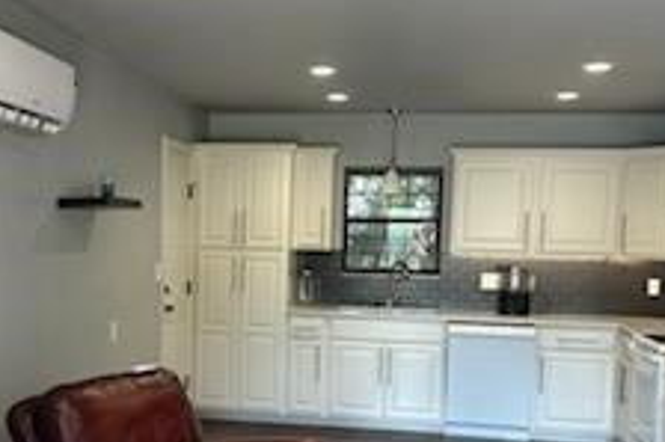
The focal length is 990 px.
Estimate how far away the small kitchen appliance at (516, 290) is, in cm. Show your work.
Edges: (520, 264), (514, 317)
True span: about 40.8 cm
Apparent span = sqrt((520 - 514)^2 + (317 - 264)^2) = 53 px
Depth = focal length * true span / apparent span = 990 * 40.8 / 53 = 762.1 cm
